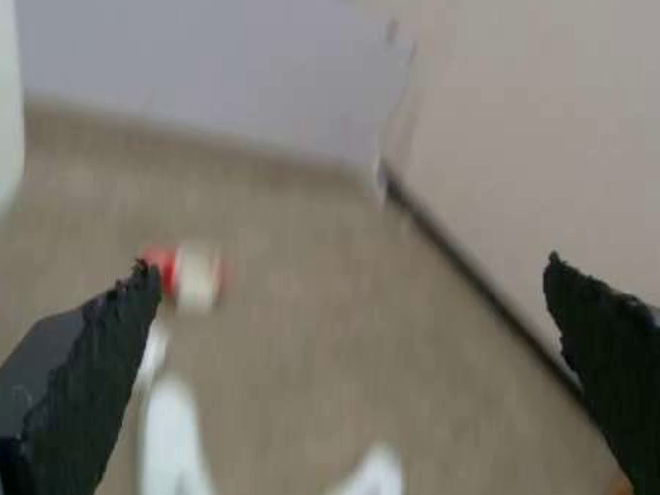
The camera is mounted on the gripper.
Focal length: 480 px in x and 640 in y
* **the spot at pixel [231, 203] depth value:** 1.24 m
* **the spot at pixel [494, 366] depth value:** 1.36 m
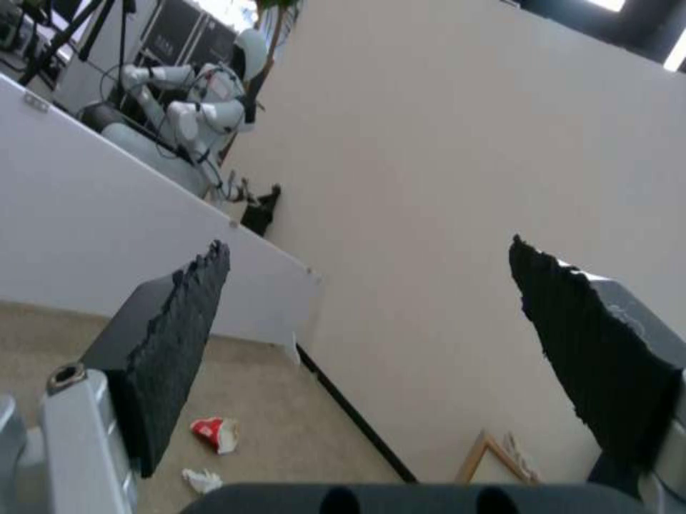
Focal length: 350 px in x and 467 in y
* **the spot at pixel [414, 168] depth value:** 2.16 m
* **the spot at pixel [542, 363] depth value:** 1.73 m
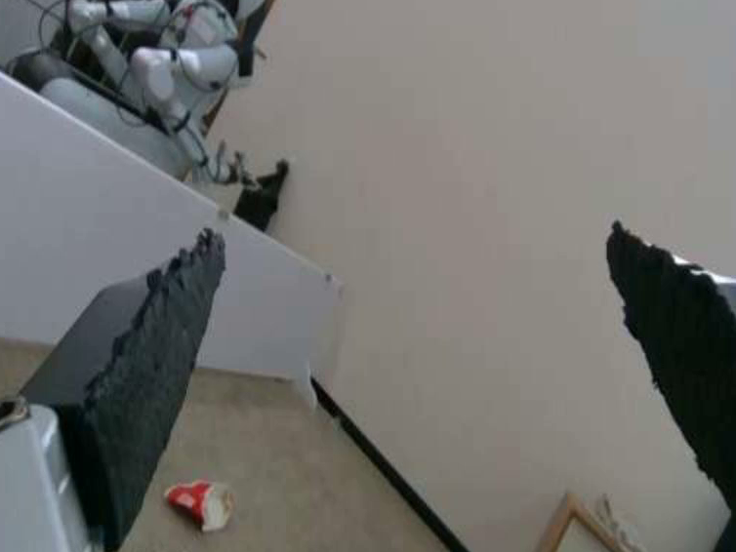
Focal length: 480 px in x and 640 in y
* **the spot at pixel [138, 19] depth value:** 1.77 m
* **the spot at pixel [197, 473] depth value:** 1.20 m
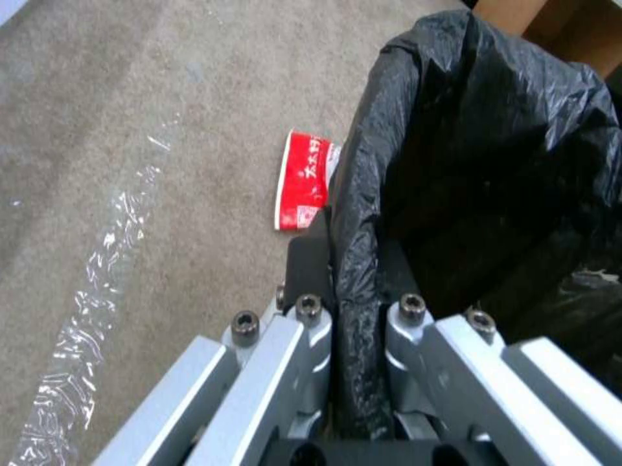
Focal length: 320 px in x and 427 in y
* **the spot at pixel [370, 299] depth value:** 0.09 m
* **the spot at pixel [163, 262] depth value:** 0.39 m
